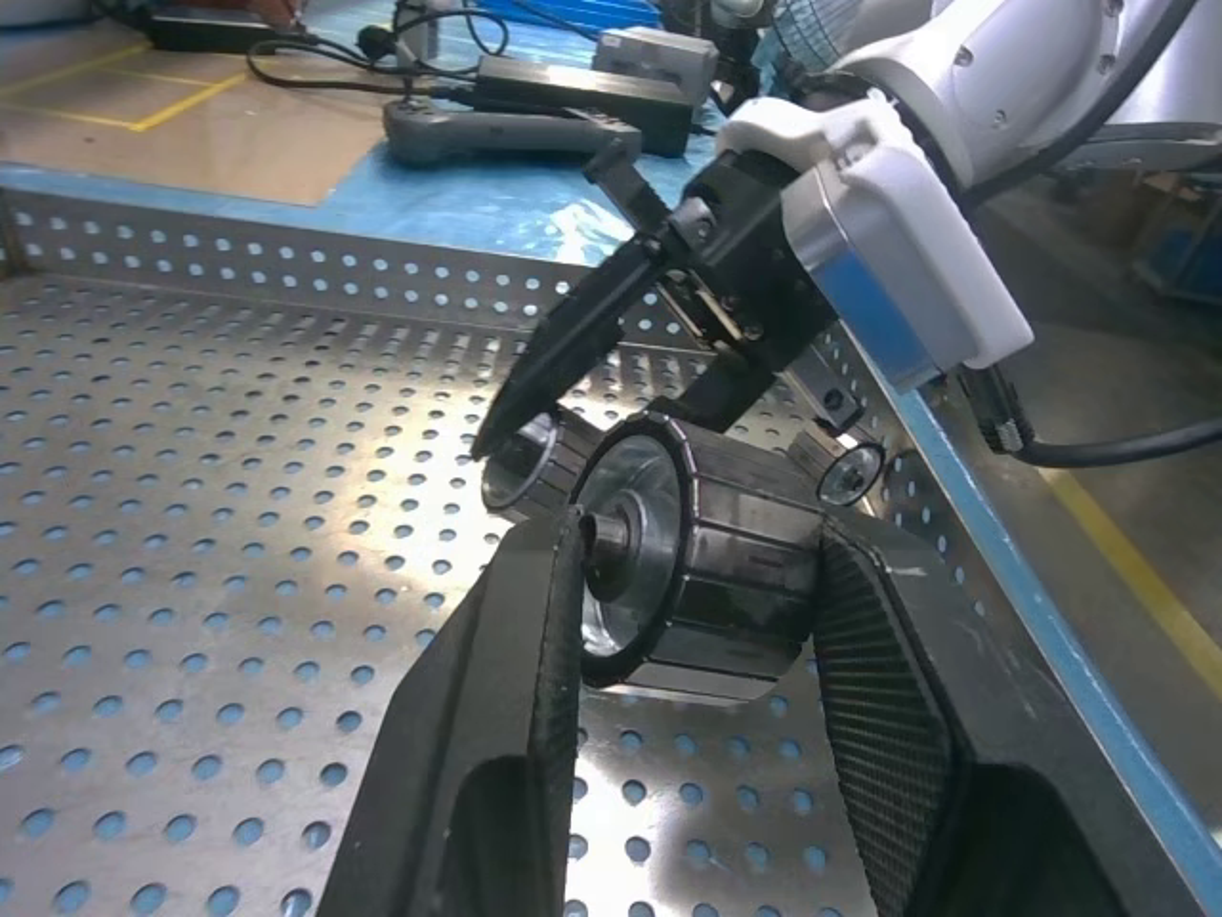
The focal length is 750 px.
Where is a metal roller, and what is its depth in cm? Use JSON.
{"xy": [701, 520], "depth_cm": 8.9}
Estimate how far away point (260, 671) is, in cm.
19.4
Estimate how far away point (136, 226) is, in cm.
34.1
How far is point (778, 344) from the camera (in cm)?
21.2
